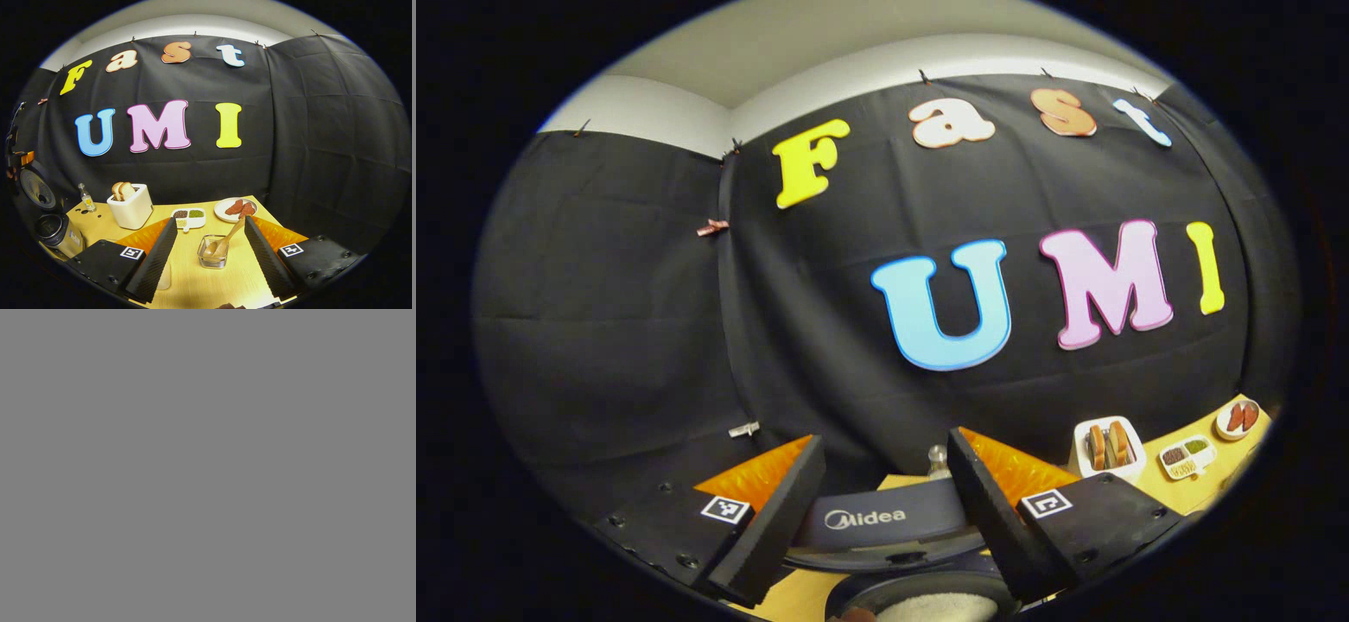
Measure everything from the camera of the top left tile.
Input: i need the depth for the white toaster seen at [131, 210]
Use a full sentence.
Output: The distance between the lens and the white toaster seen at [131, 210] is 0.439 m.
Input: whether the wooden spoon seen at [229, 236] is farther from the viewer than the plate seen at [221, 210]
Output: no
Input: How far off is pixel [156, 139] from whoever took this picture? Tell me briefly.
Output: The z-distance from the camera to pixel [156, 139] is 0.726 m.
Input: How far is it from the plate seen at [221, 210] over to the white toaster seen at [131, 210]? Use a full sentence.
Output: The plate seen at [221, 210] and the white toaster seen at [131, 210] sit about 0.392 m from each other.
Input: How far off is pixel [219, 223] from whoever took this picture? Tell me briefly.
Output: The photo places pixel [219, 223] at a depth of 0.489 m.
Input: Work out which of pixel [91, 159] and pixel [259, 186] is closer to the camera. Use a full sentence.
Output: Of the two, pixel [91, 159] and pixel [259, 186], the one nearest the camera is pixel [91, 159].
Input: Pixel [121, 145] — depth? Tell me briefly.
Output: Along the camera's viewing axis, pixel [121, 145] is 0.682 m out.
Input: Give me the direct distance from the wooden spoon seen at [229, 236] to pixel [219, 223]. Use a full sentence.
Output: The direct distance between the wooden spoon seen at [229, 236] and pixel [219, 223] works out to 0.227 m.
